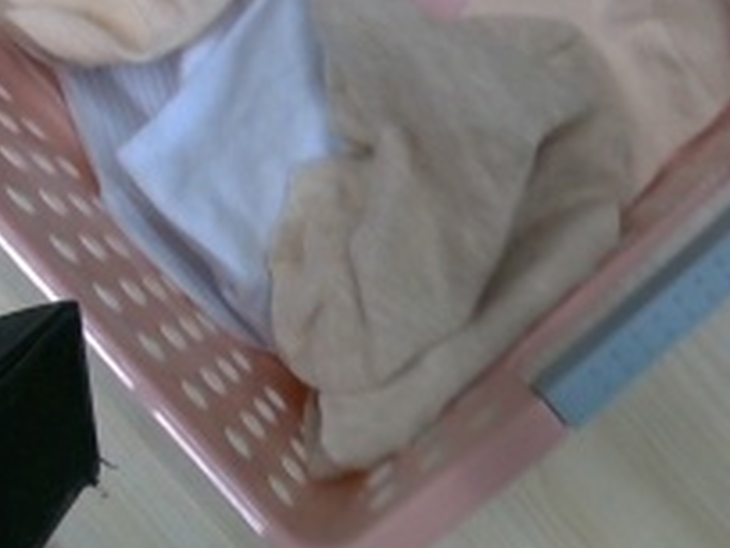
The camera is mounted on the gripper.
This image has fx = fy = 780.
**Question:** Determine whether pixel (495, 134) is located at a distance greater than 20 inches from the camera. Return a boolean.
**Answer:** false

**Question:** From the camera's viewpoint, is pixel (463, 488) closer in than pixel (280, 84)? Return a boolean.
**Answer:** true

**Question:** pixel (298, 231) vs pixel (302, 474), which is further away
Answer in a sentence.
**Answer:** It would be pixel (298, 231).

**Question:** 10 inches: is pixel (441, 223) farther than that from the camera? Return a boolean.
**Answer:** false

